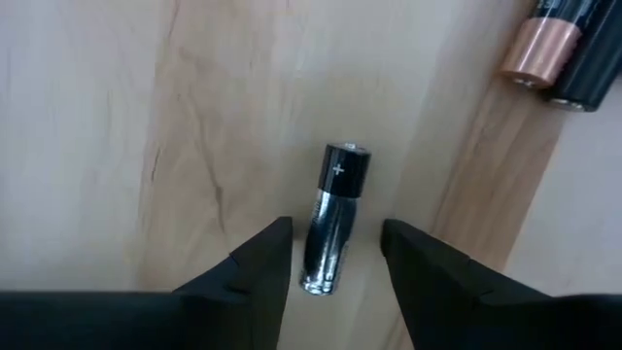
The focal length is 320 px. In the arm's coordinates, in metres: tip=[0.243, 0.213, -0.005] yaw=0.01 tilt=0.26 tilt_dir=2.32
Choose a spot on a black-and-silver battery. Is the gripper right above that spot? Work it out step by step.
Black-and-silver battery: at (333, 218)
Where the gripper would land: (343, 233)
Gap right in the picture ≈ -0.002 m
Gap up in the picture ≈ 0.009 m
Picture right, in the arm's axes = (cos(yaw), sin(yaw)) = (cos(0.01), sin(0.01)) = (1.000, 0.010)
Picture up, in the arm's axes = (-sin(yaw), cos(yaw)) = (-0.010, 1.000)
Move = gap right × picture right + gap up × picture up = -0.002 × (1.000, 0.010) + 0.009 × (-0.010, 1.000) = (-0.002, 0.009) m
Target = tip + move = (0.243, 0.213) + (-0.002, 0.009) = (0.241, 0.222) m
Length of the move = √((-0.002)² + 0.009²) = 0.009 m
Lined up (within 0.02 m)? 0.009 < 0.02, so yes
